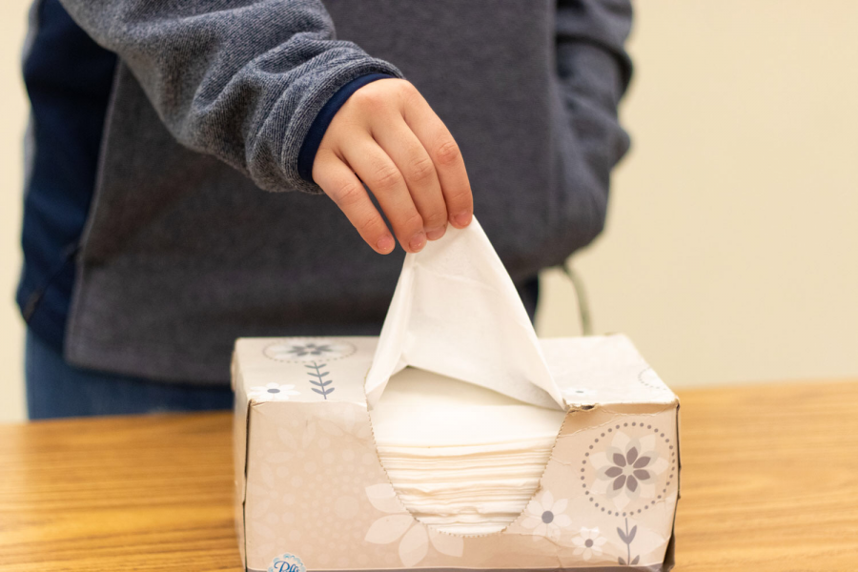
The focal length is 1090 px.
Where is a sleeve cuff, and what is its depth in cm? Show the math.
Position in the image: (326, 121)
Edges: (297, 169), (367, 73)
Size in pixels = √((367 - 297)² + (169 - 73)²) = 119 px
True size ≈ 6.3 cm
Distance from the camera = focal length · true size / size in pixels = 1090 · 6.3 / 119 = 57.7 cm
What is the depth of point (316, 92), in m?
0.578
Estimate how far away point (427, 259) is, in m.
0.630
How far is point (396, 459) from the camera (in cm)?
59.4
